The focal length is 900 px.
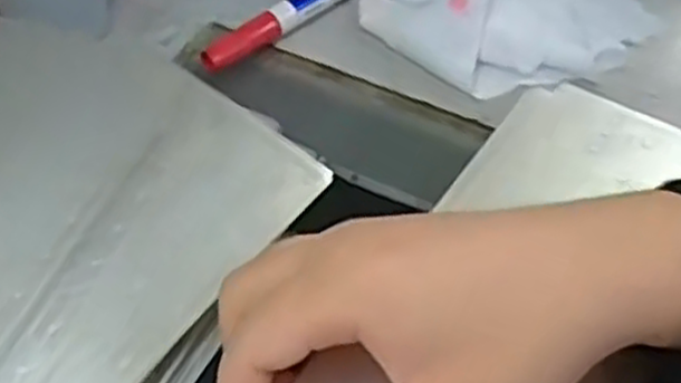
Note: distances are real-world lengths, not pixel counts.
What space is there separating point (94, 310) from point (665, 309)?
0.638ft

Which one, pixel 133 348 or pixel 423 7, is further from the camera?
pixel 423 7

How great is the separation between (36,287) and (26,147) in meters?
0.069

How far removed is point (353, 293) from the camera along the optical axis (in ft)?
0.868

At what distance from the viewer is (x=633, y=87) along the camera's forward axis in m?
0.439

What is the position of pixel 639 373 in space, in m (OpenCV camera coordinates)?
(0.096, 0.059, 0.290)

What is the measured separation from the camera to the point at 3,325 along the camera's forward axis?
30.8 cm

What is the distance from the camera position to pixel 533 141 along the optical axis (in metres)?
0.392

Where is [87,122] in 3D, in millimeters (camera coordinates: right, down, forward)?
(-107, -29, 375)

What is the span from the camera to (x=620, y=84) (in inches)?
17.35

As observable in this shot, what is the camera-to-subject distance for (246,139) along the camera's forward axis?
15.29 inches

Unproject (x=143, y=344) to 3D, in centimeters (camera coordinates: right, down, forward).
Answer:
(-7.3, 5.7, 32.6)

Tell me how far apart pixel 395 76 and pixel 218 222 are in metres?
0.135

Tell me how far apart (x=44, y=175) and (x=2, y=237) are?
0.108ft

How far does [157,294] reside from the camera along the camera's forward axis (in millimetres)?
340

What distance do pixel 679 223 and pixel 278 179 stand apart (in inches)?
6.75

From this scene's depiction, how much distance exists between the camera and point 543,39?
0.452 metres

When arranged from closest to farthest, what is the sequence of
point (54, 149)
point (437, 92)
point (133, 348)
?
point (133, 348)
point (54, 149)
point (437, 92)

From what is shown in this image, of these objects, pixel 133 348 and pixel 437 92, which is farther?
pixel 437 92

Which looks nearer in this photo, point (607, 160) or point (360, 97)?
point (607, 160)

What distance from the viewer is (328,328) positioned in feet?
0.880

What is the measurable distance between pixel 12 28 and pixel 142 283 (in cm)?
15.1

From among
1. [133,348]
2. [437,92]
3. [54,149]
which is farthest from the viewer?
[437,92]
